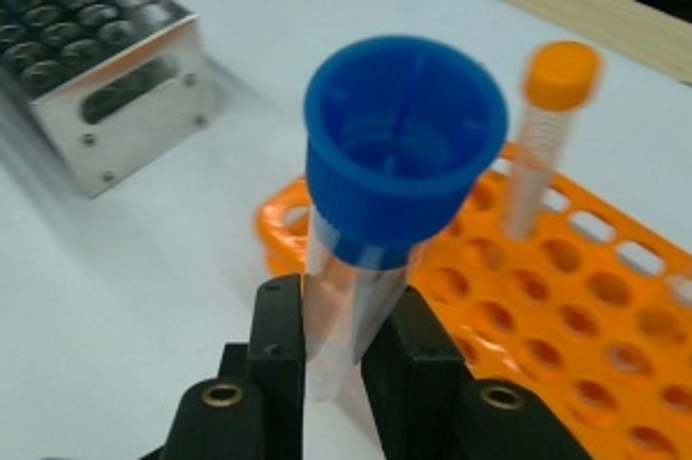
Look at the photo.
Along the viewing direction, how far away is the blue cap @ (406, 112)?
2.1 inches or so.
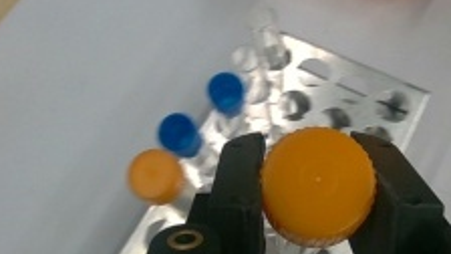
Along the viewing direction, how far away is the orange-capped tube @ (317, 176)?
3.3 inches or so.
